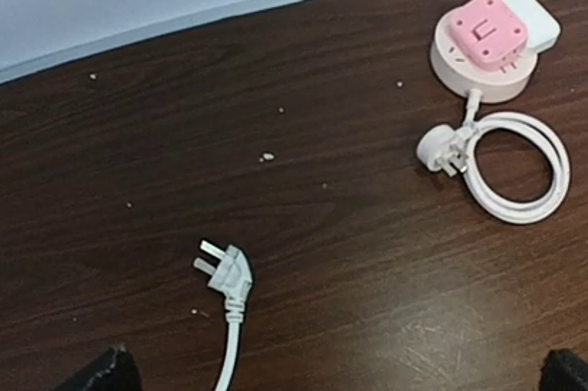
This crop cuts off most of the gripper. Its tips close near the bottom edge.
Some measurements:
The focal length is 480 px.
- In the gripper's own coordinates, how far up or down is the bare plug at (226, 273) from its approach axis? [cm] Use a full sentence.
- In the tool frame, the vertical correction needed to align with the bare plug at (226, 273) is 13.9 centimeters down.
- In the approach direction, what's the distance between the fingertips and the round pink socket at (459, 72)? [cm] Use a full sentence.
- The remaining forward travel before the fingers are even with the round pink socket at (459, 72) is 34.0 centimeters.
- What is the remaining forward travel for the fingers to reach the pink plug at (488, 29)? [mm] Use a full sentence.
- The approach depth from the fingertips to the pink plug at (488, 29) is about 352 millimeters.
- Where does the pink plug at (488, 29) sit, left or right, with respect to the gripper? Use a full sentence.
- The lateral correction needed for the pink plug at (488, 29) is to the right.
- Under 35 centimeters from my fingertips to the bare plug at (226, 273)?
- Yes
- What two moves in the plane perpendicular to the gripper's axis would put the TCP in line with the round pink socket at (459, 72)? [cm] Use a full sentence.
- The sideways and vertical offset from the gripper's axis to the round pink socket at (459, 72) is 10.6 centimeters right and 3.7 centimeters down.
